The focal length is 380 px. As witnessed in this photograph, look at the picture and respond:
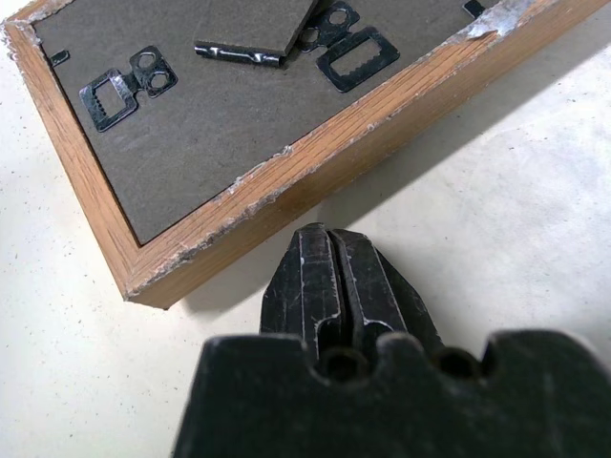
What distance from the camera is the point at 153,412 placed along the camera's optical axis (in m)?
0.106

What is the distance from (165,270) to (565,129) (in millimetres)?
126

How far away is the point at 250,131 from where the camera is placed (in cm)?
11.6

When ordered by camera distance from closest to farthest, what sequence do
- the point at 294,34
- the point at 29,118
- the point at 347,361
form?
the point at 347,361, the point at 294,34, the point at 29,118

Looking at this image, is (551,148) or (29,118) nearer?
(551,148)

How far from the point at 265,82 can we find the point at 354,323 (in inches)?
3.16

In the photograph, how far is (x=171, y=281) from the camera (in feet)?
0.368

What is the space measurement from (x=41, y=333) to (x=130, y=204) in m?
0.051

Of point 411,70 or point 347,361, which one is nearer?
point 347,361

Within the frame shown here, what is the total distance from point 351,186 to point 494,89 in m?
0.054

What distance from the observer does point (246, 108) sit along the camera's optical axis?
11.9 centimetres

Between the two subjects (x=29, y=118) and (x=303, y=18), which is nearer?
(x=303, y=18)

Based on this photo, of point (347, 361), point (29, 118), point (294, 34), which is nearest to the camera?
point (347, 361)

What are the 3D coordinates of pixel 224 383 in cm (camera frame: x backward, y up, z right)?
(-4.9, -2.0, -1.0)

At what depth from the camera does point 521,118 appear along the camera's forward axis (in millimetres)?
114

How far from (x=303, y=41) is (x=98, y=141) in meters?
0.077

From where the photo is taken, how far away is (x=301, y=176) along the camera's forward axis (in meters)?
0.107

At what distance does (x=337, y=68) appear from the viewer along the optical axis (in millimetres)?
105

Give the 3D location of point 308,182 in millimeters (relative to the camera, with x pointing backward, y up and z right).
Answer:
(-111, 13, 2)

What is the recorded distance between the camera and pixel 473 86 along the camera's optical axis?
11.9 cm

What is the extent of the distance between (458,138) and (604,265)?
0.051 m

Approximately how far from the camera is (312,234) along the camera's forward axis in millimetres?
103

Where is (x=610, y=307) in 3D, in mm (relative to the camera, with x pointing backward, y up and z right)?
(-93, -20, 77)
